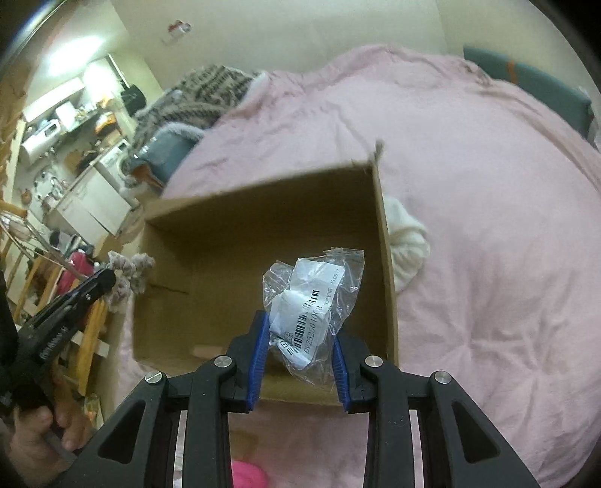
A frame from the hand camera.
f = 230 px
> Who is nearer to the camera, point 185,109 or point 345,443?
point 345,443
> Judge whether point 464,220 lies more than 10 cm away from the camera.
yes
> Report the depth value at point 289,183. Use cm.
20
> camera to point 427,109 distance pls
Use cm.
52
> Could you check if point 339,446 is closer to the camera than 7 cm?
no
